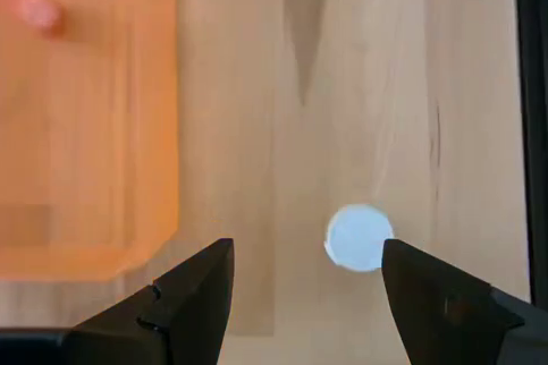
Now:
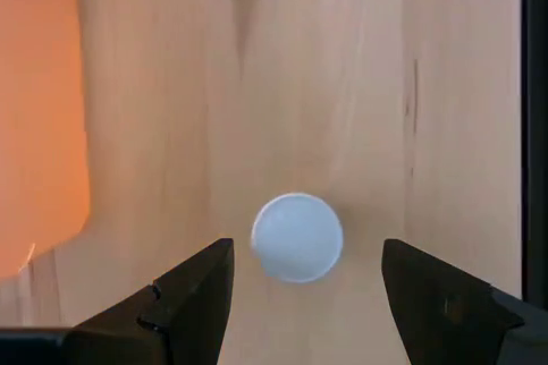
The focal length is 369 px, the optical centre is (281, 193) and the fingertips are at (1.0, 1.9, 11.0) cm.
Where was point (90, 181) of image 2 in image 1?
[179, 198]
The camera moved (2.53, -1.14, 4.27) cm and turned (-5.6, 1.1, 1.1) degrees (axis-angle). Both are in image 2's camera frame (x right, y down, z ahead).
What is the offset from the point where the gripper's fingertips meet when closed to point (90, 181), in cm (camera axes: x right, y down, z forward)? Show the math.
Match in image 1: (179, 198)
Lens distortion: small
With the camera's turn undone = (179, 198) rotated by (5.6, -1.1, -1.1) degrees = (171, 164)
Disparity in x = 171 - 90 = 81 px
Pixels from centre = 171 - 281 = -110 px
Depth = (focal length · move right - pixels from centre · move ahead) / disparity = (369 · 2.53 - (-110) · 4.27) / 81 = (933.57 - (-469.7)) / 81 = 1403.27 / 81 = 17.3 cm
Right of the camera ≈ -9.1 cm
Down from the camera ≈ -0.5 cm
Offset = (right, down, depth) - fingertips = (-9.1, -0.5, 17.3) - (1.0, 1.9, 11.0) = (-10.1, -2.4, 6.3) cm
Between the fingers? no
